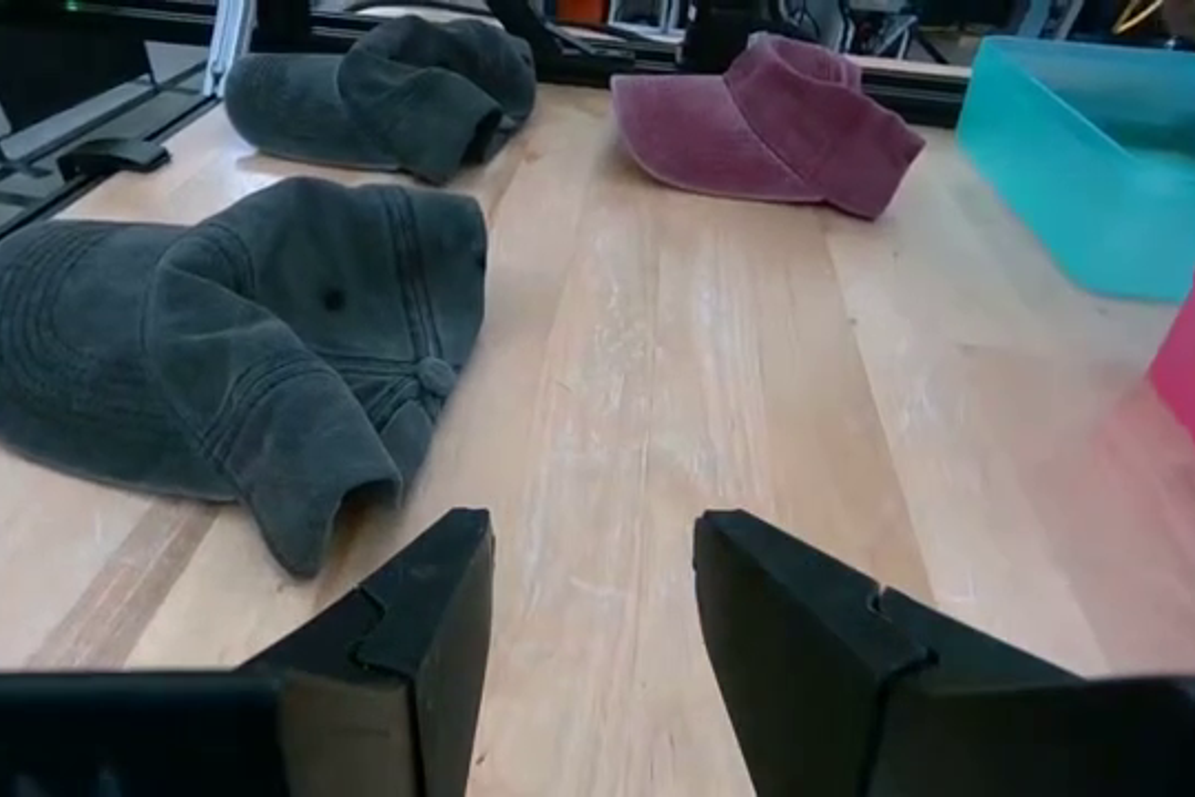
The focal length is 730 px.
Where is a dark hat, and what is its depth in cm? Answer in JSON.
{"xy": [414, 107], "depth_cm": 43.4}
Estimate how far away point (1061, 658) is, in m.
0.216
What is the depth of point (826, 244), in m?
0.408
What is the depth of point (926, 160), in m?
0.512
